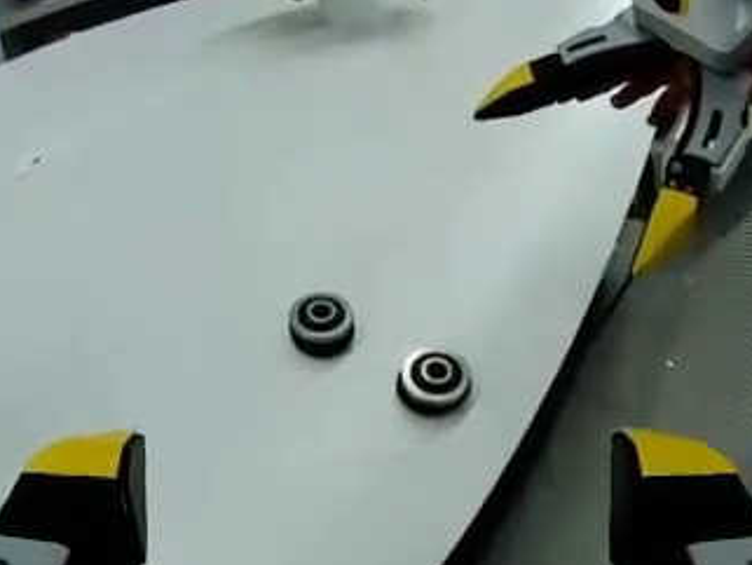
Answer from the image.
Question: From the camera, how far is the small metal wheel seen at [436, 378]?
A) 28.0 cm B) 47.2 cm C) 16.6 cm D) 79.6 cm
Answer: A

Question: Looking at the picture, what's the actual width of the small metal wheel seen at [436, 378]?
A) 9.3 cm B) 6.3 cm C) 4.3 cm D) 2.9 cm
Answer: C

